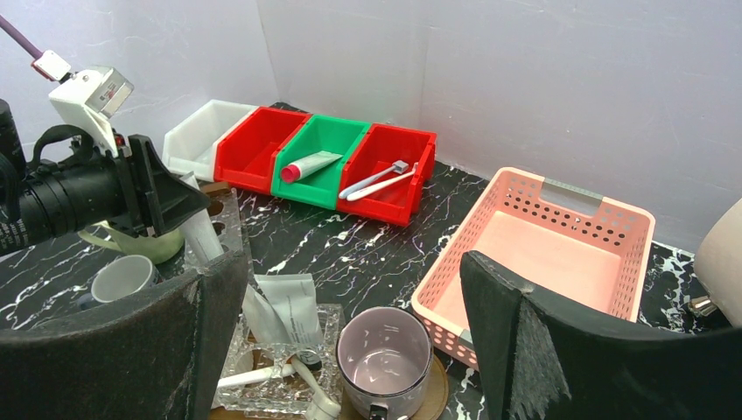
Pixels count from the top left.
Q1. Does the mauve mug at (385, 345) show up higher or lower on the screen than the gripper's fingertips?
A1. In the image, the mauve mug at (385, 345) appears lower than the gripper's fingertips.

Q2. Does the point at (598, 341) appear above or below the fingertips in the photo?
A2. In the photo, the point at (598, 341) is below the fingertips.

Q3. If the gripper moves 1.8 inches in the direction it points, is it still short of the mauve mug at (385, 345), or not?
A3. yes

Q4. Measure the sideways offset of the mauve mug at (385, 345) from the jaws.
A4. I'd say 1 inch right.

